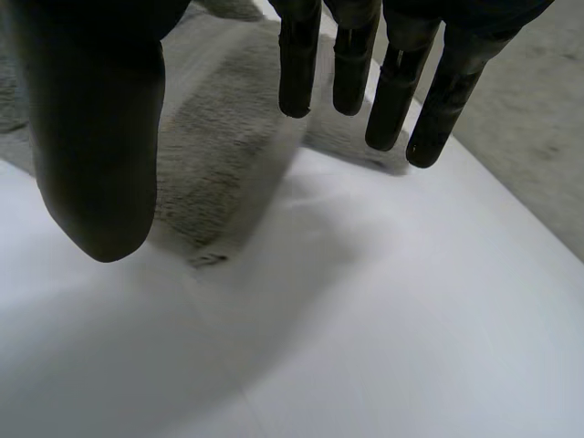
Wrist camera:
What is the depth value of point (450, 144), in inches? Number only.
20.7
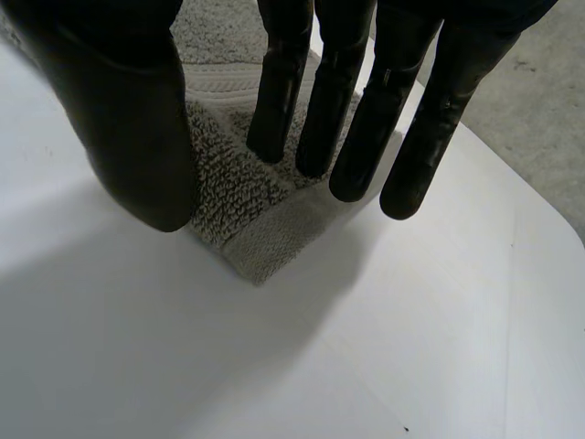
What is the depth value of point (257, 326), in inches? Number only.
4.4
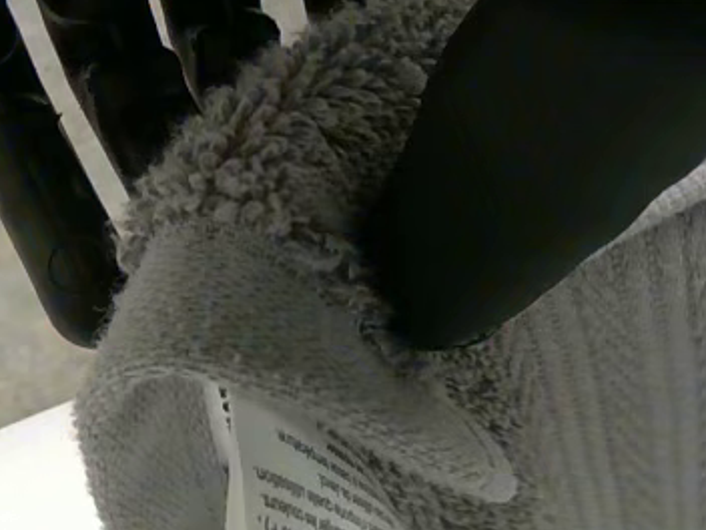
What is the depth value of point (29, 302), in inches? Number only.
25.2
